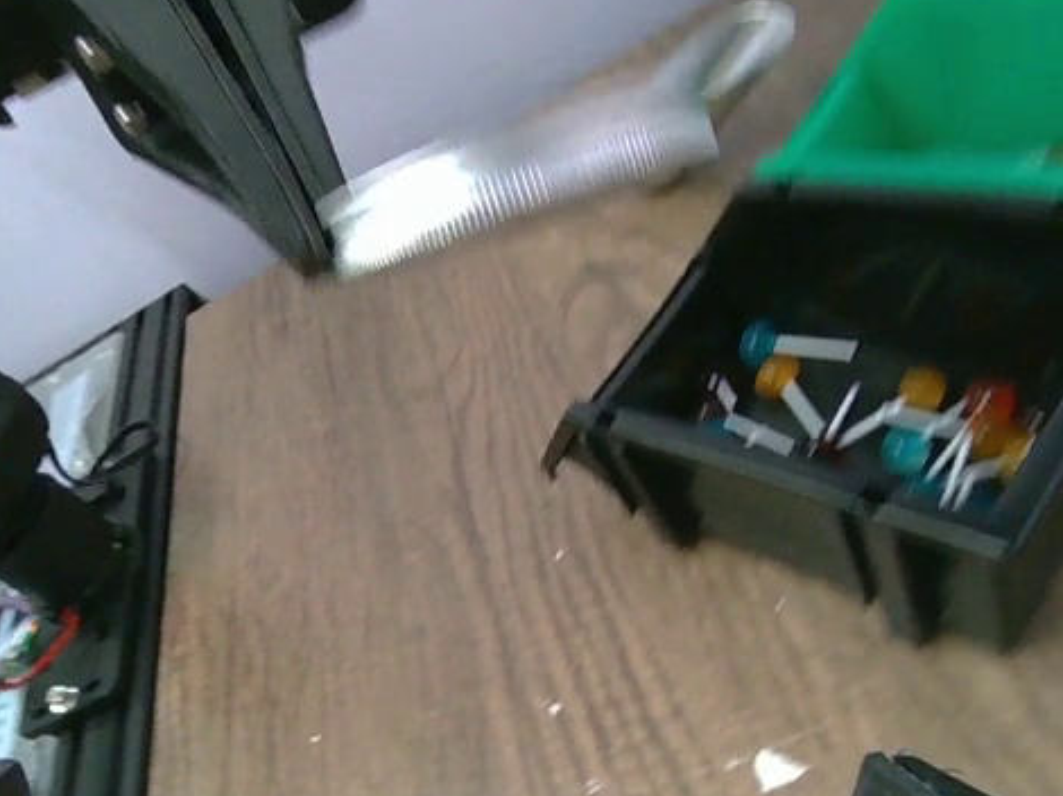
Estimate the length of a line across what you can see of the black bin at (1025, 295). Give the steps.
Actual size ≈ 12.5 cm
Opposite edges: (792, 564), (941, 197)
Apparent size = √((941 − 792)² + (564 − 197)²) = 396 px
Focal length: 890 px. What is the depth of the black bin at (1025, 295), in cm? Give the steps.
Depth = focal length × actual size ÷ apparent size = 890 × 12.5 ÷ 396 = 28.1 cm
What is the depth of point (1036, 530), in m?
0.20
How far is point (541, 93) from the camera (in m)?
0.68
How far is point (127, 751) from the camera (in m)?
0.42
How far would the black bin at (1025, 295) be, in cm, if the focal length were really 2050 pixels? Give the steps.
Depth = focal length × actual size ÷ apparent size = 2050 × 12.5 ÷ 396 = 64.7 cm
